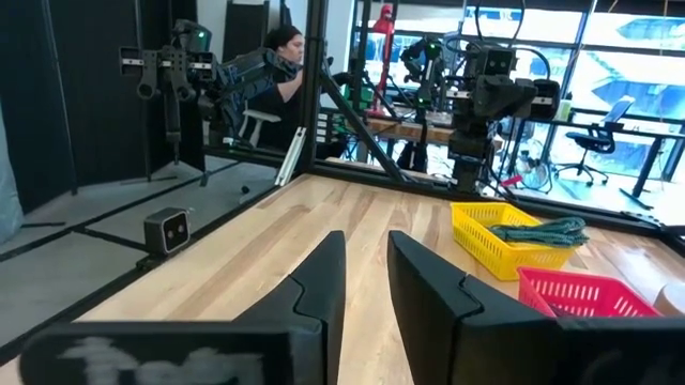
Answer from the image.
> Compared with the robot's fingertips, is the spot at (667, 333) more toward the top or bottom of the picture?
bottom
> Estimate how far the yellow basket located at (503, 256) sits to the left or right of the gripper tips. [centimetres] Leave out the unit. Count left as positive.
-19.5
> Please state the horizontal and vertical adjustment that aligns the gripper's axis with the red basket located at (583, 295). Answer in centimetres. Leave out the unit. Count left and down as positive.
-25.5, 18.4
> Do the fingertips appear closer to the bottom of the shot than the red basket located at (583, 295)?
no
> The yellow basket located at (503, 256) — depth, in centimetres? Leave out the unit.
43.9
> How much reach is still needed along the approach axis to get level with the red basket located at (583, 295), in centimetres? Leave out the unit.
21.7
